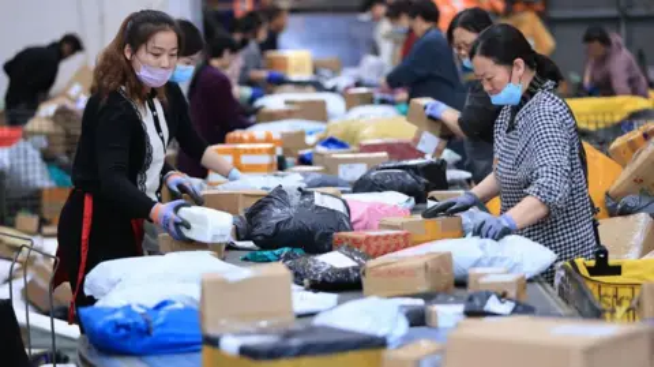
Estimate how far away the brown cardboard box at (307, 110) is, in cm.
1382.8
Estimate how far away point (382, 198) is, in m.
7.97
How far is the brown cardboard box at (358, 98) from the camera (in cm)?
1474.1
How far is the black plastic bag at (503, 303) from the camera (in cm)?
533.8
